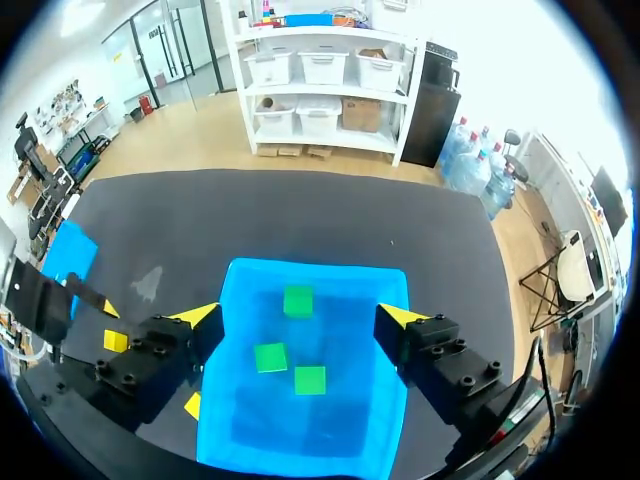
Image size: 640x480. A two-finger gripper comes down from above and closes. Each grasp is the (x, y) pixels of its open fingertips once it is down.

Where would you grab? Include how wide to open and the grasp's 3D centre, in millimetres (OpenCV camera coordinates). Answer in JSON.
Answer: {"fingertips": [[270, 339], [276, 376]], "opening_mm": 43, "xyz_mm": [-36, 132, 195]}

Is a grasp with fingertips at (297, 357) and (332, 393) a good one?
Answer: Yes

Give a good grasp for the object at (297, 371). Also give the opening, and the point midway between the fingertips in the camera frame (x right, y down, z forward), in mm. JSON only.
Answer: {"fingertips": [[309, 344], [316, 410]], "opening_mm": 76, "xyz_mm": [6, 149, 180]}

